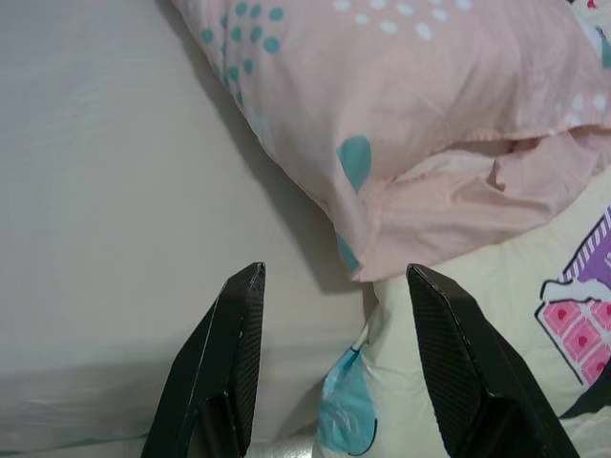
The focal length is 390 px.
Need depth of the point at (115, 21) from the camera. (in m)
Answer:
approx. 0.500 metres
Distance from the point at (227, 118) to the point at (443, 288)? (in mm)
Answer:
approx. 357 millimetres
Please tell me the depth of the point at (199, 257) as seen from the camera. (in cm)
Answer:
approx. 33.0 centimetres
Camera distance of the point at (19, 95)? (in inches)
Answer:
approx. 16.9 inches
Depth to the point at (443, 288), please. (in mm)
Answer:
approx. 94 millimetres
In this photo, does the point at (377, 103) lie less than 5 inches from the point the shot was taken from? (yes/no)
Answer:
no
